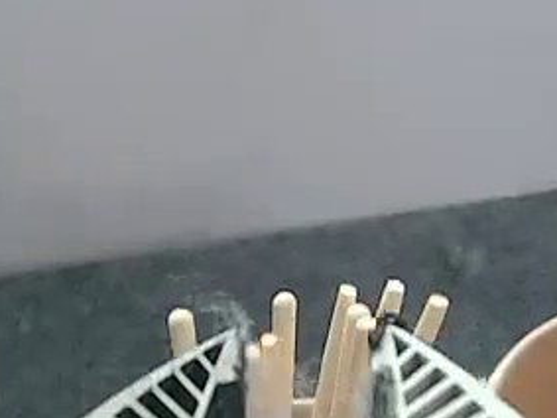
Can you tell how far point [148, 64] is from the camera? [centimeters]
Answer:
It's about 39.3 centimeters away.
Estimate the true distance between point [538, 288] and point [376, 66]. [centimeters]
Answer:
13.8 centimeters
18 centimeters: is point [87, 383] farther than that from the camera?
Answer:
yes
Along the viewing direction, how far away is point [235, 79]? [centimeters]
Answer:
Looks like 40.6 centimeters.
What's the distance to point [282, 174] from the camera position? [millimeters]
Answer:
Roughly 455 millimeters.
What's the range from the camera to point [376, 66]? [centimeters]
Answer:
That's 41.3 centimeters.
